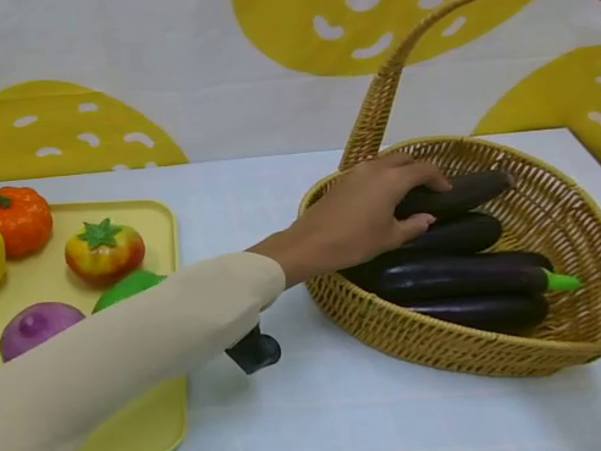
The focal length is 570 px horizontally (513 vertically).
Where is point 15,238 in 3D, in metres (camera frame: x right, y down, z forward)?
(-0.273, 0.011, 0.507)

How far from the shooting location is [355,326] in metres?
0.527

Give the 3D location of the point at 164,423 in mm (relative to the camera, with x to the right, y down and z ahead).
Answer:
(-104, 176, 433)

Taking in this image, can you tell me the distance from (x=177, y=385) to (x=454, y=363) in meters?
0.231

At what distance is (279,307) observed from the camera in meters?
0.552

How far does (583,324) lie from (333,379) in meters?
0.209

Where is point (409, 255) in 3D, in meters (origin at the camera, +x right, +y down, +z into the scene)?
(0.092, 0.031, 0.555)

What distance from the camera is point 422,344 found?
494 millimetres

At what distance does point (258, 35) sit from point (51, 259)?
0.316 m

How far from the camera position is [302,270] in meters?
0.395

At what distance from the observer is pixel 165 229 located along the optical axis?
0.578m

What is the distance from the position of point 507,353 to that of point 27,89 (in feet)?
1.664

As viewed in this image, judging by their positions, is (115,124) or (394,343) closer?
(394,343)

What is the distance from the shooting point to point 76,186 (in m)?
0.640

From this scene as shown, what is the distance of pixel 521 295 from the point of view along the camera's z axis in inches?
21.03

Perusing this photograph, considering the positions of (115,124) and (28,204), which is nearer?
(28,204)

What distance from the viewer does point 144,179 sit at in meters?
0.659

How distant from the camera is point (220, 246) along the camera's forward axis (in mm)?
590

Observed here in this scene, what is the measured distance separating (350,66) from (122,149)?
0.256 m

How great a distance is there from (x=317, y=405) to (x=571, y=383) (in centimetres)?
20.7
